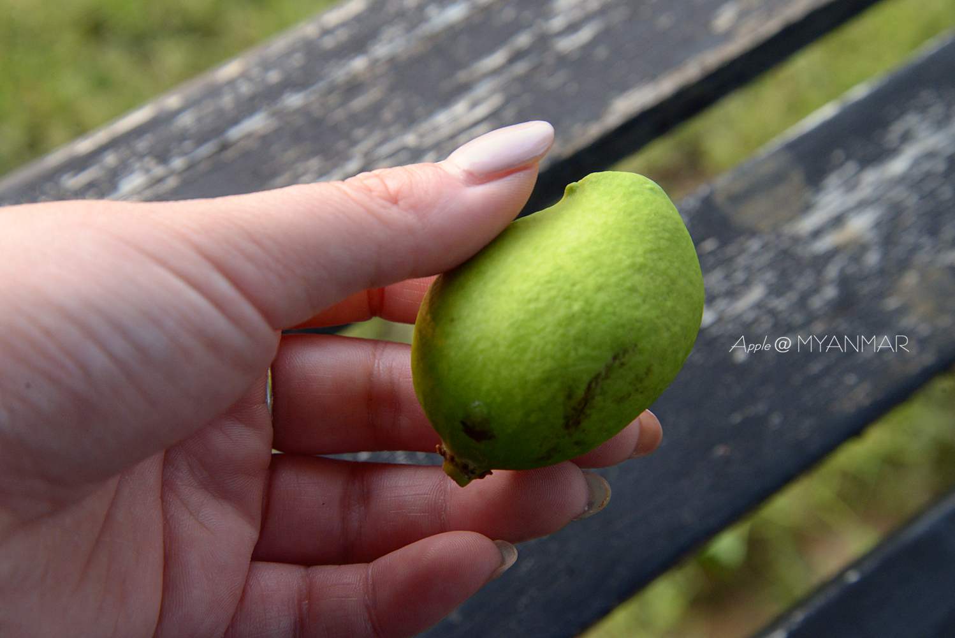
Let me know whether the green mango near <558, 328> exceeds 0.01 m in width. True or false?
true
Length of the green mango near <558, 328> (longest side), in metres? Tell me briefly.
0.048 m, roughly.
